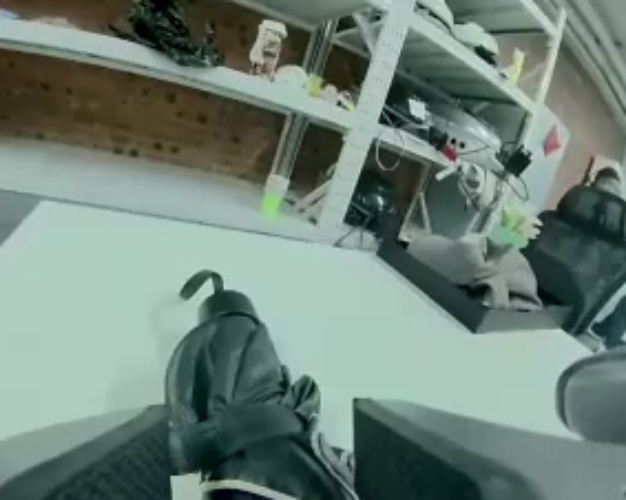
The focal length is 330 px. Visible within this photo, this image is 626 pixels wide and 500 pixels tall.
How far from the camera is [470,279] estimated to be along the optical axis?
0.443 m

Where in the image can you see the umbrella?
(228, 366)

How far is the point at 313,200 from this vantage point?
1.285 m

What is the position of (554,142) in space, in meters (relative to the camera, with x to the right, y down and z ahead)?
(1.403, -0.598, 1.718)

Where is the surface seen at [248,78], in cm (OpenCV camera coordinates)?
(-17.5, -50.0, 88.9)

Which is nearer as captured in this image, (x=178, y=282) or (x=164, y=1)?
(x=178, y=282)

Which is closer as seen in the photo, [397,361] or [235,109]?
[397,361]

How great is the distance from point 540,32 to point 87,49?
1.972 metres

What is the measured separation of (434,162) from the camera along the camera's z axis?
135.3 centimetres

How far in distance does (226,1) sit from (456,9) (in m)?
1.216

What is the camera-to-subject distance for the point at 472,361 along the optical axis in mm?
328

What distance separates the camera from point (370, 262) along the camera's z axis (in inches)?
20.38

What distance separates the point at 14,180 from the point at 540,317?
49.50 inches

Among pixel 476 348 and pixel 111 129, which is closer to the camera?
pixel 476 348

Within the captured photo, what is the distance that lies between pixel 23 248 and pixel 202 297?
0.547 feet

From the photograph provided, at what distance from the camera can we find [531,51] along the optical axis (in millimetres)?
1719

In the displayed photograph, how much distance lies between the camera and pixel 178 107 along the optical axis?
1363 mm

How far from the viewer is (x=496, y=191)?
158.3 centimetres
